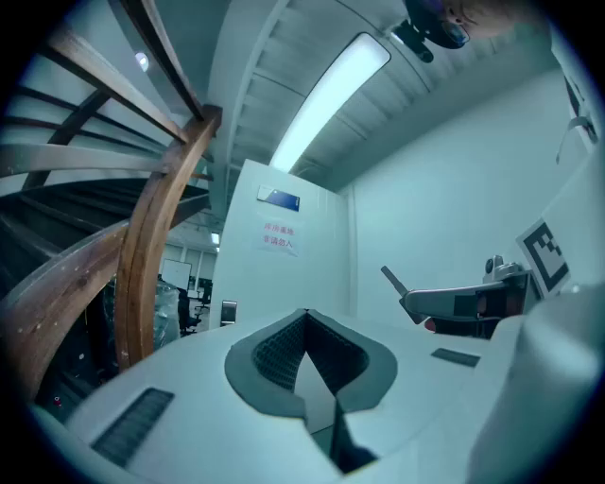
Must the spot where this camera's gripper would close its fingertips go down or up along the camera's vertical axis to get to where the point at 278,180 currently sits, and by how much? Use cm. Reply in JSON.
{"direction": "up", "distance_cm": 45.8}

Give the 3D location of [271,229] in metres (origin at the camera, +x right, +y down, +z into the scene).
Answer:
(-0.186, -0.068, 0.801)

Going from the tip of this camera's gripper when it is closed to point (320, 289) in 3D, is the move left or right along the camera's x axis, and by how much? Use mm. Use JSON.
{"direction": "right", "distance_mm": 95}

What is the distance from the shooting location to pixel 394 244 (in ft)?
2.52

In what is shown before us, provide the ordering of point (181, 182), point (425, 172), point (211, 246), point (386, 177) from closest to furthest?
point (181, 182)
point (425, 172)
point (386, 177)
point (211, 246)

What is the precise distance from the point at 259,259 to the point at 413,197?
950 millimetres

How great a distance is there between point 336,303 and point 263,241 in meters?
0.61

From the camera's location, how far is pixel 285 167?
1159mm

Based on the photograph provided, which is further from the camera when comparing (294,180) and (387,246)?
(294,180)

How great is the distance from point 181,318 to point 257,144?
3.22m

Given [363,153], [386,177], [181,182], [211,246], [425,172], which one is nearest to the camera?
[181,182]

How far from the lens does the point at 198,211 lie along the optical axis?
146.5 centimetres

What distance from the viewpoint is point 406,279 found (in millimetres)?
668

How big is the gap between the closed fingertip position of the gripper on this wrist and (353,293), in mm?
938

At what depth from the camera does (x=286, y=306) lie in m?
0.74

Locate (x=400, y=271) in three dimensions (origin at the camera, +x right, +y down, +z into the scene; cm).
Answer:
(53.7, 17.2, 70.5)

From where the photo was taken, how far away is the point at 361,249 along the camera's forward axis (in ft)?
3.15

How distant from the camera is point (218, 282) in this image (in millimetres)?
613

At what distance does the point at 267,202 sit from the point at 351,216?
644mm

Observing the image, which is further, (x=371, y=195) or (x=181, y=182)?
(x=371, y=195)

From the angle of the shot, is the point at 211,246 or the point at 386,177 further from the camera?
the point at 211,246

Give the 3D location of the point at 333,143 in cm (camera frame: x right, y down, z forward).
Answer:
(27.2, -93.1, 118.8)

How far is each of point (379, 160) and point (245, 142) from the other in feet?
4.13

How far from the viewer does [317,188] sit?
1.04 metres

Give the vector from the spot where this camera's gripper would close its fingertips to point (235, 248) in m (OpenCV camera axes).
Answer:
(-0.357, -0.018, 0.577)

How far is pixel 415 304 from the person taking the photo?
11.7cm

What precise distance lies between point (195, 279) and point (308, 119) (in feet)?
15.47
